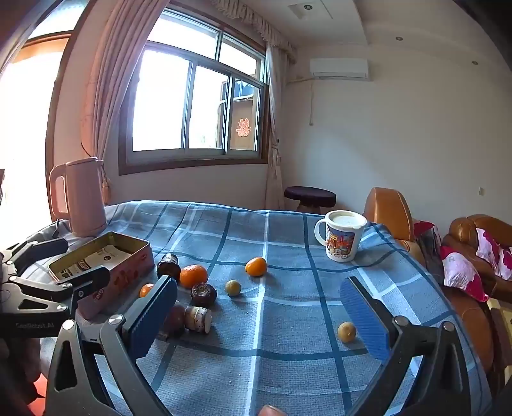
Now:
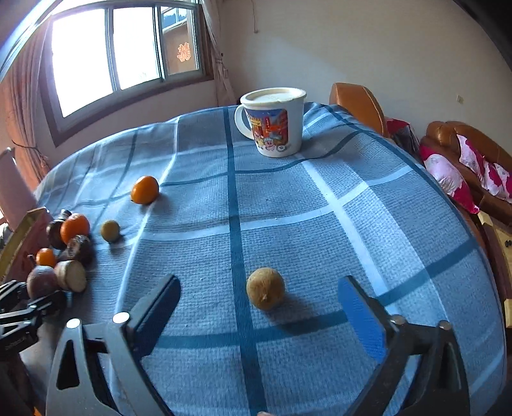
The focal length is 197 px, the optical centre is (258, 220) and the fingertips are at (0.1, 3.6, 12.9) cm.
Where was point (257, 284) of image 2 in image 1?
[346, 328]
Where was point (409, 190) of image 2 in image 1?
[418, 288]
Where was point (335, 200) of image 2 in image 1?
[377, 293]
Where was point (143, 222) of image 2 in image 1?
[261, 289]
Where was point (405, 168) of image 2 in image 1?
[418, 275]
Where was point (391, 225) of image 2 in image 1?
[406, 306]
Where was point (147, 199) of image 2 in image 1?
[258, 274]
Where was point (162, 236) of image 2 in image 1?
[279, 301]
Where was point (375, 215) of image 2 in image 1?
[398, 301]
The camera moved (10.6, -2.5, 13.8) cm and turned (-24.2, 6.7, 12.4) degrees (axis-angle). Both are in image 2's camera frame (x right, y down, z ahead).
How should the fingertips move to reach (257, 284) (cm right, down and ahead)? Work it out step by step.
Match in image 1: (346, 328)
Lens distortion: too large to triangulate
Depth: about 12.2 cm
Right of the camera = (x - centre x) * depth / focal length = (257 - 258) * 12.2 / 197 = -0.1 cm
Down from the camera = (y - centre y) * depth / focal length = (284 - 220) * 12.2 / 197 = 4.0 cm
Offset = (right, down, depth) - fingertips = (-0.1, 4.0, 12.2) - (0.1, 3.6, 12.9) = (-0.2, 0.4, -0.7) cm
Between the fingers? yes
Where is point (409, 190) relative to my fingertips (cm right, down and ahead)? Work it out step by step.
Match in image 1: (418, 288)
Lens distortion: too large to triangulate
Depth: about 14.1 cm
Right of the camera: about 14.0 cm
Down from the camera: about -2.8 cm
Offset = (right, down, depth) - fingertips = (14.0, -2.8, 14.1) - (0.1, 3.6, 12.9) = (13.9, -6.4, 1.2) cm
Between the fingers? no
